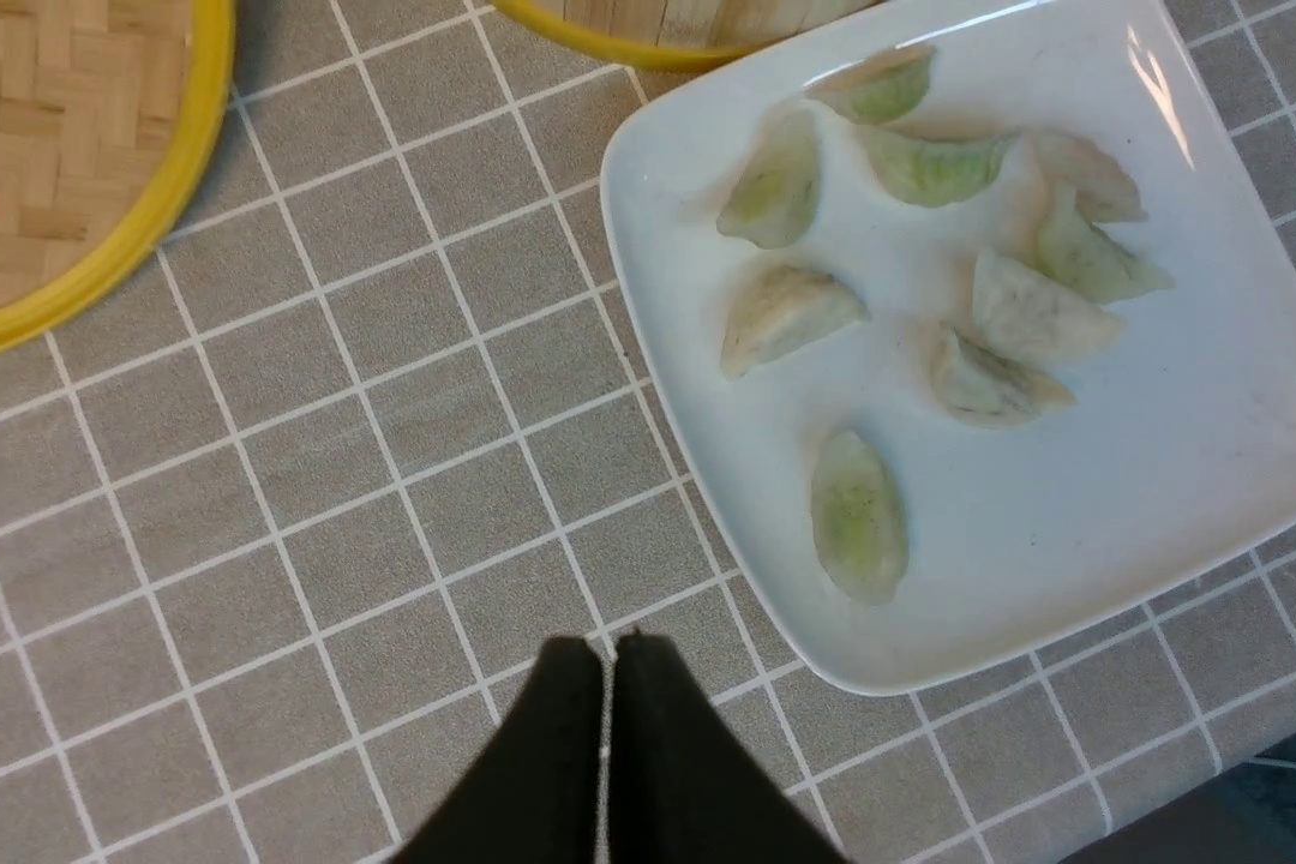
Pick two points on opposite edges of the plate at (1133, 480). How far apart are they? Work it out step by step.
Actual size: about 23.8 cm
Edge pixels: (684, 451), (1251, 183)
Size in the image = sqrt((1251 - 684)^2 + (451 - 183)^2) = 627 px
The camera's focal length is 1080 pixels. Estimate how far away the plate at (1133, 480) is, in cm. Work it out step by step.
Depth = focal length * actual size / size in the image = 1080 * 23.8 / 627 = 41.0 cm
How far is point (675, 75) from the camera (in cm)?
41.8
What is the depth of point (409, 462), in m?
0.394
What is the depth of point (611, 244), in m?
0.382
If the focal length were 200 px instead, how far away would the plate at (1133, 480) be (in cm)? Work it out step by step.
Depth = focal length * actual size / size in the image = 200 * 23.8 / 627 = 7.6 cm
